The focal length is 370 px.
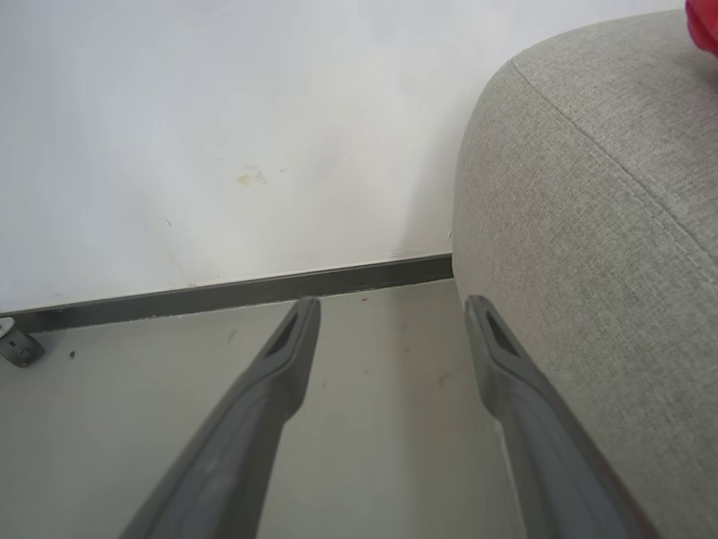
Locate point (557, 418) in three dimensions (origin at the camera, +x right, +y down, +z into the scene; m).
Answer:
(0.037, 0.028, 0.062)

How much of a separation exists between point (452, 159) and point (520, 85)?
0.604 ft

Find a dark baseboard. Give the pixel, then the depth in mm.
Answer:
(226, 295), 591 mm

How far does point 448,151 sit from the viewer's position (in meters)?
0.420

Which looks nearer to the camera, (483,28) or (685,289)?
(685,289)

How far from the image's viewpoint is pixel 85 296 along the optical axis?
0.608m

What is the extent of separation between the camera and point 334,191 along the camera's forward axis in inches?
18.31

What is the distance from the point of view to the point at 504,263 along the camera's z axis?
0.220 metres

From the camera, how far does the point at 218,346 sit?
22.05 inches

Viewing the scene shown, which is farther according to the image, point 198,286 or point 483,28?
point 198,286

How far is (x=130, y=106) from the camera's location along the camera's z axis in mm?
413

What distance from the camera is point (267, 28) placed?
1.172 ft

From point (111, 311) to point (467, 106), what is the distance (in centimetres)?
60.8

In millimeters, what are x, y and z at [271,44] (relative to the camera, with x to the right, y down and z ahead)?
(-80, -208, 366)

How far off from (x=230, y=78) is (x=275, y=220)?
0.546 feet

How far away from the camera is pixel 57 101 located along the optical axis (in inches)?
16.28

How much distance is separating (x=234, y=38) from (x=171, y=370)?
16.85 inches

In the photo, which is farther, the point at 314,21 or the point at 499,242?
the point at 314,21
